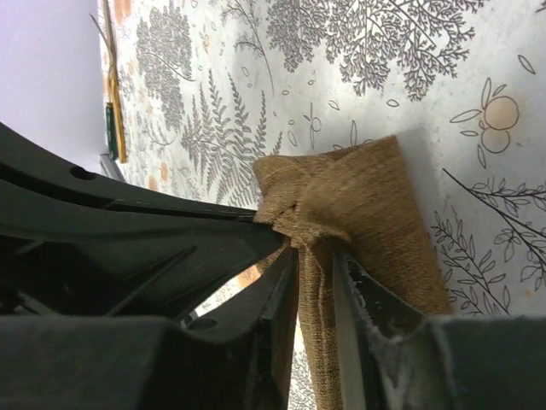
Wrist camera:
The lateral move that lines the hand up with the napkin located at (x=362, y=202) is 16 mm to the right.
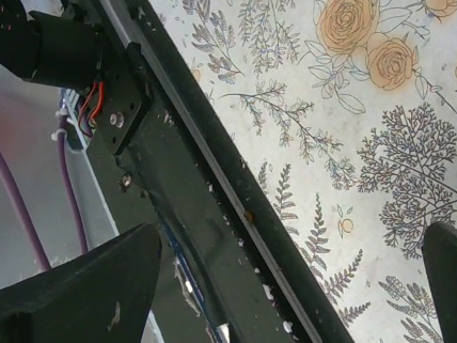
The lateral move that lines the hand up with the black rail located at (x=201, y=191) is 68 mm to the left.
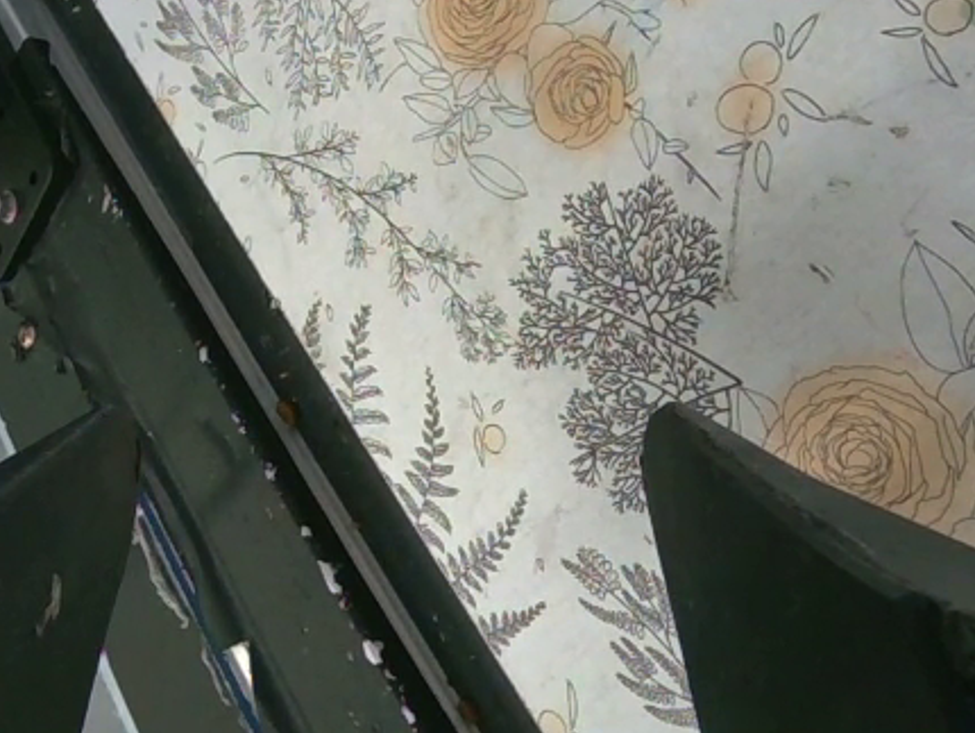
The lateral move that lines the hand up with the black rail located at (x=198, y=407) is 66 mm to the left.
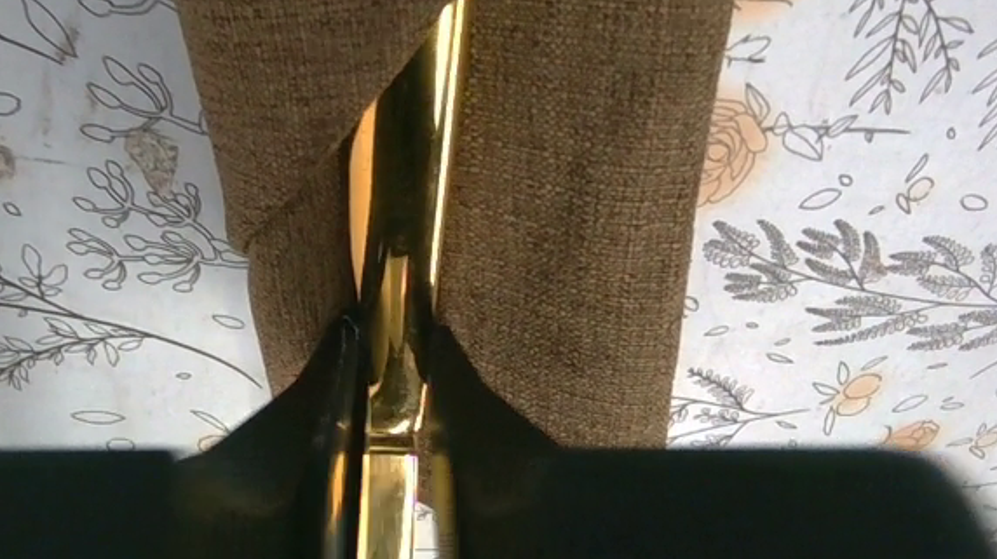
The lateral move that lines the hand up with the plain brown fabric napkin located at (x=572, y=159) is 29 mm to the right.
